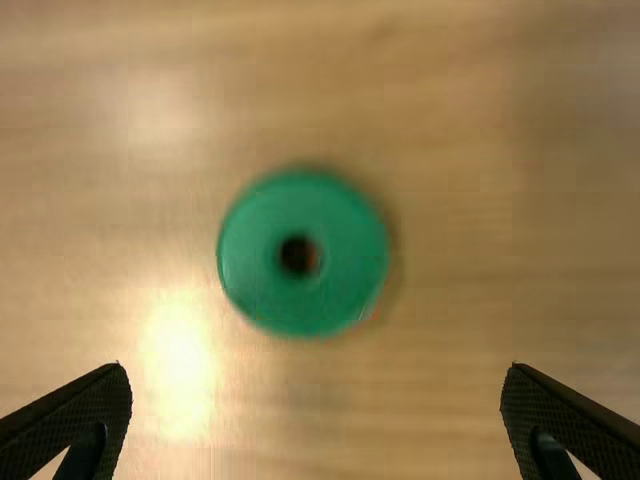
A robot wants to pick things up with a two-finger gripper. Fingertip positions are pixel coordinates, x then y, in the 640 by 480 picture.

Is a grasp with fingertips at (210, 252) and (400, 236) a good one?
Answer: Yes

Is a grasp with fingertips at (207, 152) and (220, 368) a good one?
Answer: No

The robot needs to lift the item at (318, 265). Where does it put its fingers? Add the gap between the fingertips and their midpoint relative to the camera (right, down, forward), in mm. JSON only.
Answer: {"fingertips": [[244, 161], [365, 344]], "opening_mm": 78, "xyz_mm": [-3, 4, 139]}

